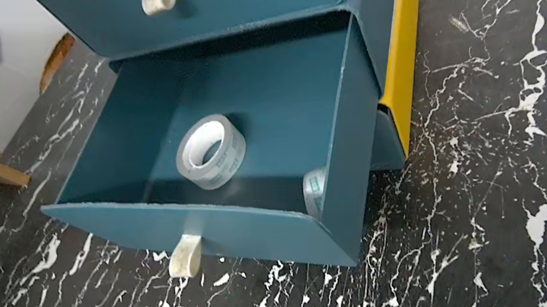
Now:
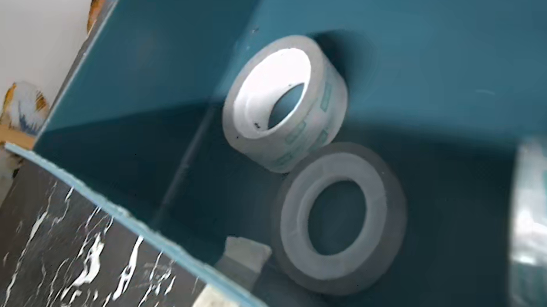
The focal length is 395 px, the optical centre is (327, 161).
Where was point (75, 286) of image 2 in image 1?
[33, 273]
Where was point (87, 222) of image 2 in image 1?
[45, 227]
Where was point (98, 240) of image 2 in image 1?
[55, 238]
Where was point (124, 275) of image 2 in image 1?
[79, 257]
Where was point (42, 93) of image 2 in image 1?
out of view
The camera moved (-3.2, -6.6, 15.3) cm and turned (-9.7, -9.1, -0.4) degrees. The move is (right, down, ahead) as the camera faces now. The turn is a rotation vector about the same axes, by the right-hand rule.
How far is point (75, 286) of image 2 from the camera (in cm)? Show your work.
Same point in image 1: (33, 273)
Lens distortion: small, but non-square pixels can throw off triangulation
Depth by eye: about 33.9 cm
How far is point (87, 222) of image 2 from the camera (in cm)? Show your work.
Same point in image 1: (45, 227)
Lens distortion: small
With the camera's turn undone = (45, 227) rotated by (9.7, 9.1, 0.4) degrees = (133, 155)
Parallax in y = 155 - 222 = -67 px
Pixels from centre = 155 - 161 = -6 px
Depth = (focal length * move down - pixels from centre * move ahead) / parallax = (395 * (-6.6) - (-6) * 15.3) / (-67) = (-2607 - (-91.8)) / (-67) = -2515.2 / (-67) = 37.5 cm
